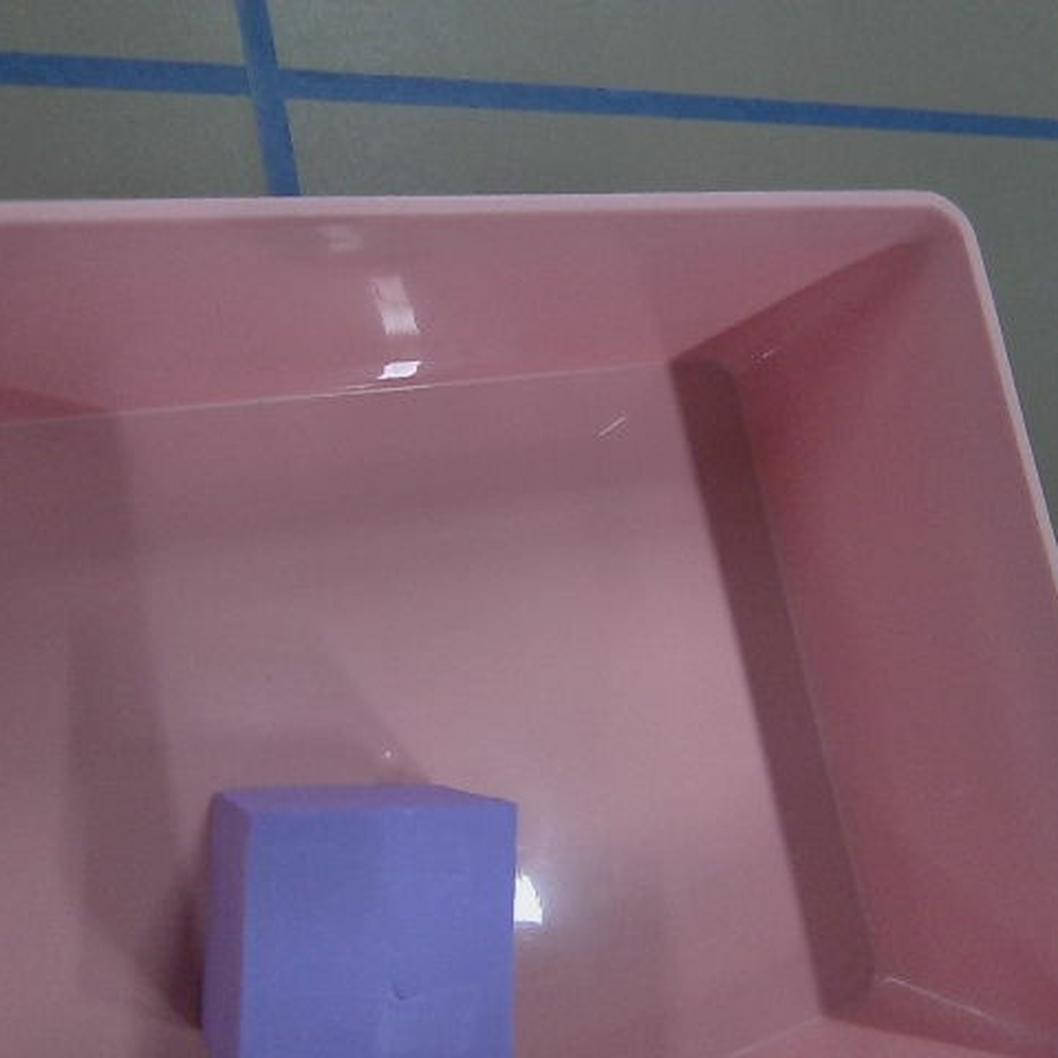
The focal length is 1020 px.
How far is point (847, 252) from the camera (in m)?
0.292
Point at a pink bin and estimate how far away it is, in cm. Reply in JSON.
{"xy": [622, 516], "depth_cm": 33.5}
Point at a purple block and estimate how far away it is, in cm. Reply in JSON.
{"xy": [358, 898], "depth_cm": 21.6}
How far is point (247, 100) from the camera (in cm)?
31.2
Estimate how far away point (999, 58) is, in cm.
46.0
